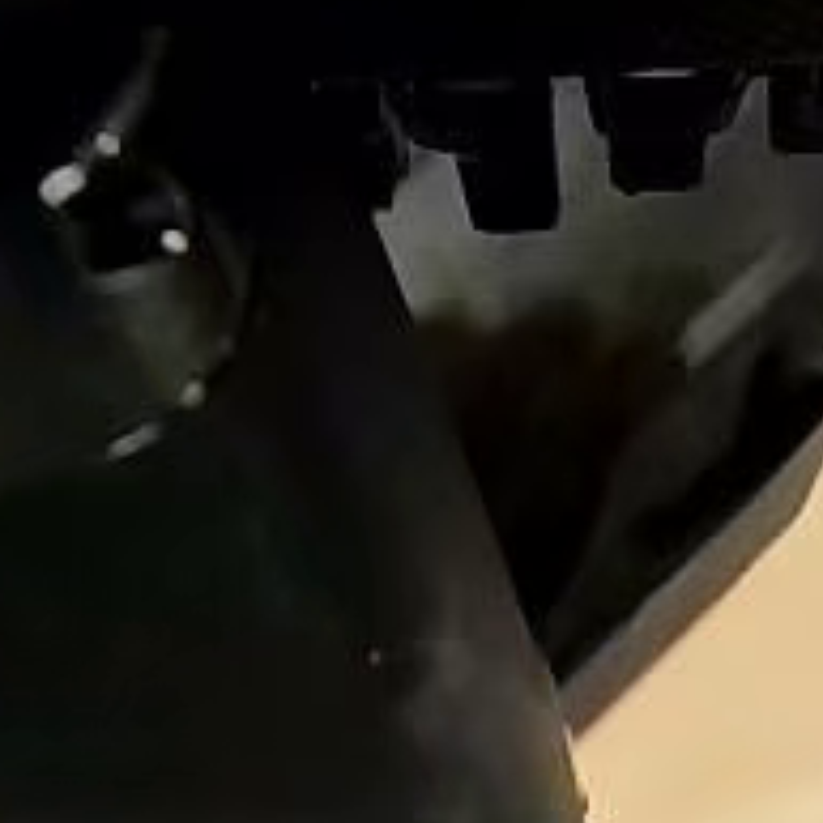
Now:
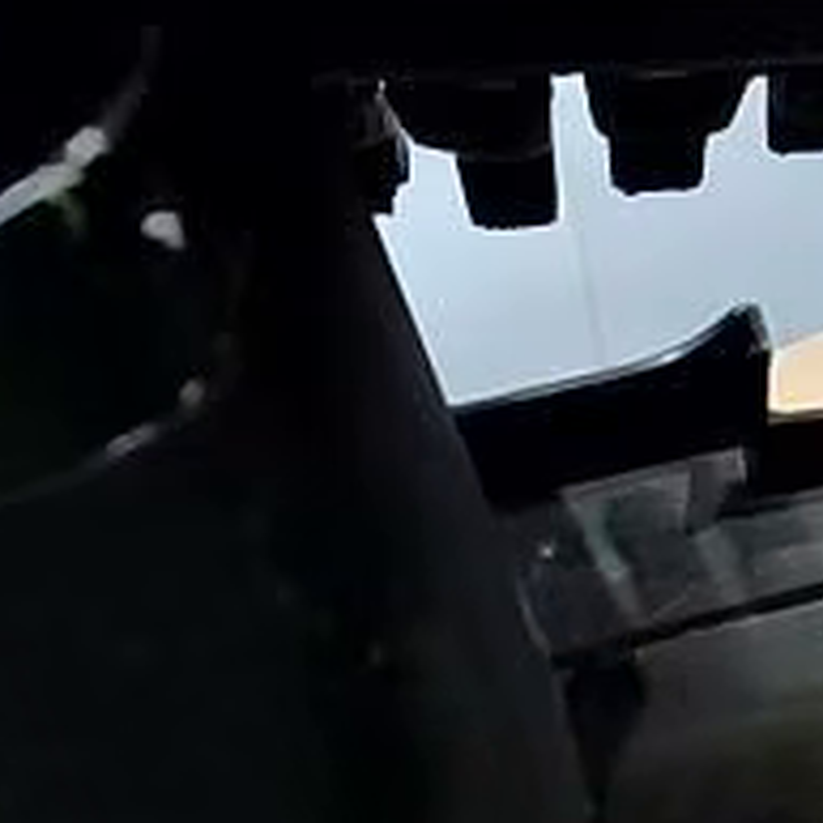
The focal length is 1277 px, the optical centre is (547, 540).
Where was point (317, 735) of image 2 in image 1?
on the gripper
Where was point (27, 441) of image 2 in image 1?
on the gripper
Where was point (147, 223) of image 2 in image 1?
on the gripper
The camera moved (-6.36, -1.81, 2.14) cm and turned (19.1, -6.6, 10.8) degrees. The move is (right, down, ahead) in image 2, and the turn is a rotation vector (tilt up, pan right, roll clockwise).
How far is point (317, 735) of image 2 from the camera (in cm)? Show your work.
Same point in image 1: it moves with the camera, so can't triangulate
Estimated depth ≈ 6.3 cm
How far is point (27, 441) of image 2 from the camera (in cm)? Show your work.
Same point in image 1: it moves with the camera, so can't triangulate
Estimated depth ≈ 5.3 cm
